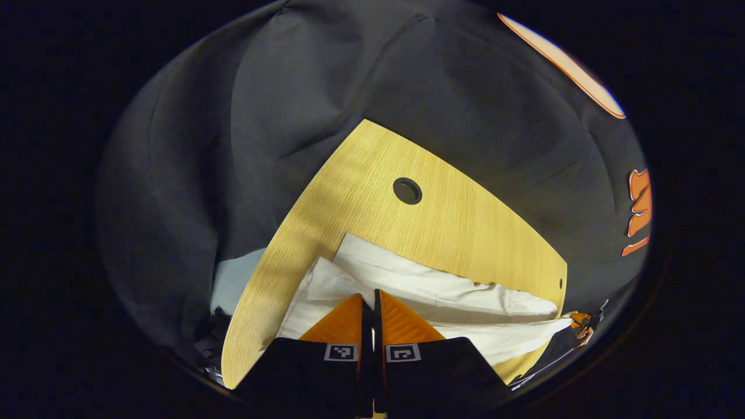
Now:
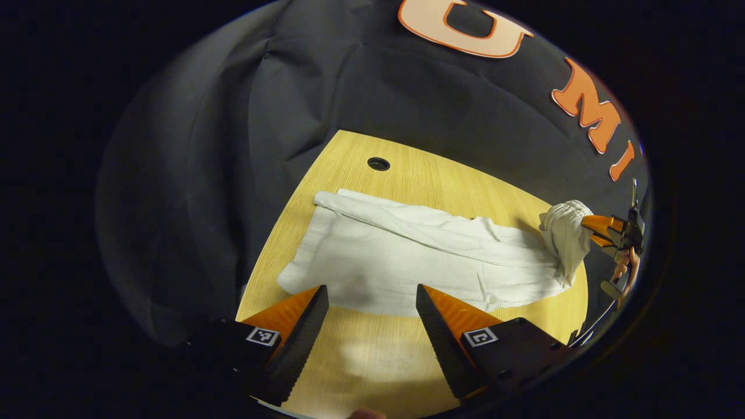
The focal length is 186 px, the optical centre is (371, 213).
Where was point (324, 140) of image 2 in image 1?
[341, 131]
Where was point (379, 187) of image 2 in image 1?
[403, 231]
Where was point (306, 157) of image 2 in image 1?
[312, 155]
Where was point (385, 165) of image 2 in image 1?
[416, 194]
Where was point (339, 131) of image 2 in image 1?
[363, 122]
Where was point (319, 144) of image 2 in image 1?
[333, 135]
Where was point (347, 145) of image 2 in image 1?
[371, 146]
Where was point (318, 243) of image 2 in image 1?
[305, 323]
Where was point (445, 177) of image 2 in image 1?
[480, 221]
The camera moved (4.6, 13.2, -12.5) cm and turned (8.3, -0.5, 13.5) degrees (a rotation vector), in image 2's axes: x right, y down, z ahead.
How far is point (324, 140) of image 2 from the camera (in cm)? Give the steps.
In image 1: (341, 131)
Lens distortion: too large to triangulate
Depth by eye ≈ 52.8 cm
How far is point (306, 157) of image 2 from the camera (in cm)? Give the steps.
In image 1: (312, 155)
Lens distortion: too large to triangulate
Depth by eye ≈ 48.8 cm
